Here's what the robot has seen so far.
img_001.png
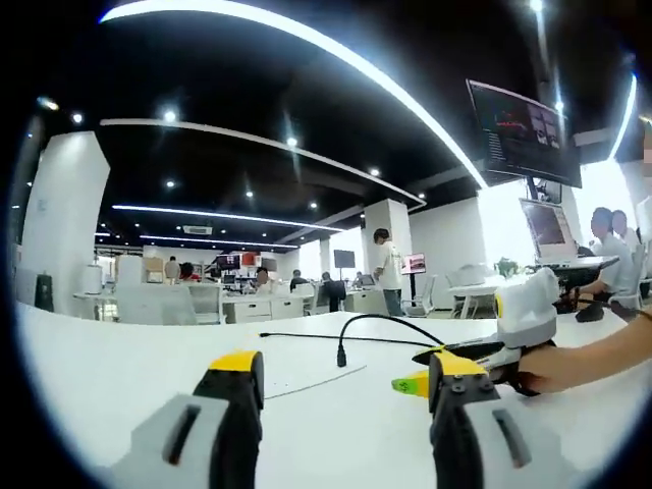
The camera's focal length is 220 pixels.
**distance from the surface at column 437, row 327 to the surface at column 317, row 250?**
6.14 meters

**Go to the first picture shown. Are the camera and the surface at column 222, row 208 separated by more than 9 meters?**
no

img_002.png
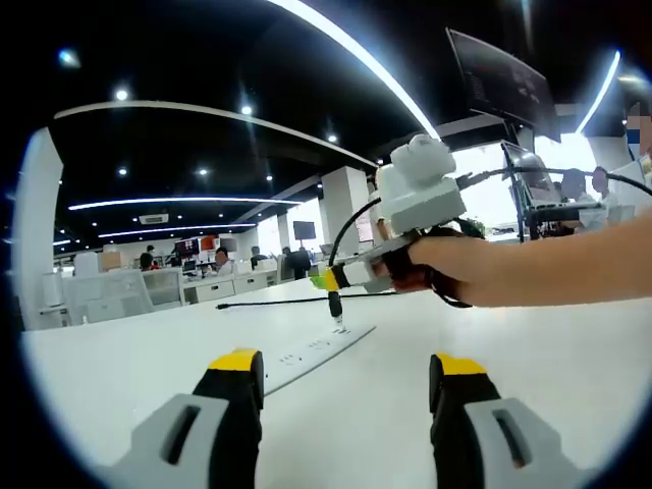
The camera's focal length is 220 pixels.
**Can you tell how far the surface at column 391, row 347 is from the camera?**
0.21 meters

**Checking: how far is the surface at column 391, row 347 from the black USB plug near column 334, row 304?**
0.09 meters

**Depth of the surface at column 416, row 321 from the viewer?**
0.27 meters

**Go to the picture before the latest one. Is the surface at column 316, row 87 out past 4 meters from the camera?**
no

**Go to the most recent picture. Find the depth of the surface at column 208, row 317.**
0.40 meters

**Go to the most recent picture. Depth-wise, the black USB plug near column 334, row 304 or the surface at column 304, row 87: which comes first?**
the black USB plug near column 334, row 304

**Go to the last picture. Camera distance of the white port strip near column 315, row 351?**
0.22 meters

